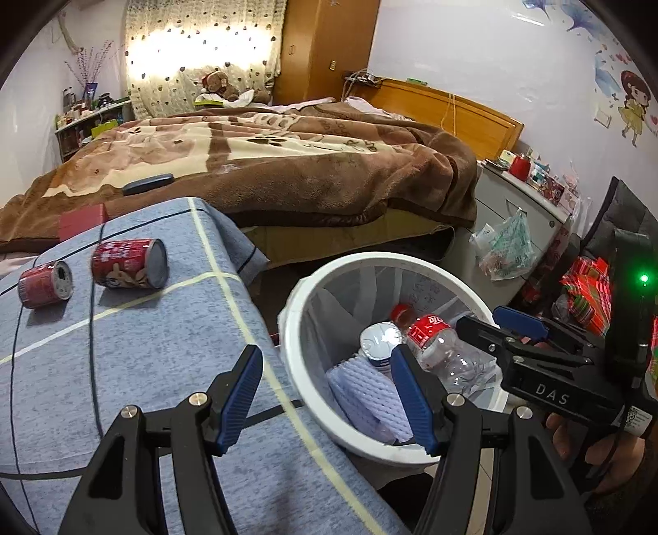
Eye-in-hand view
* **depth of the brown blanket seen at <288, 173>:** 56 centimetres
* **depth of the white-capped bottle seen at <380, 342>:** 27 centimetres
* **depth of the hanging plastic bag seen at <506, 247>:** 74 centimetres
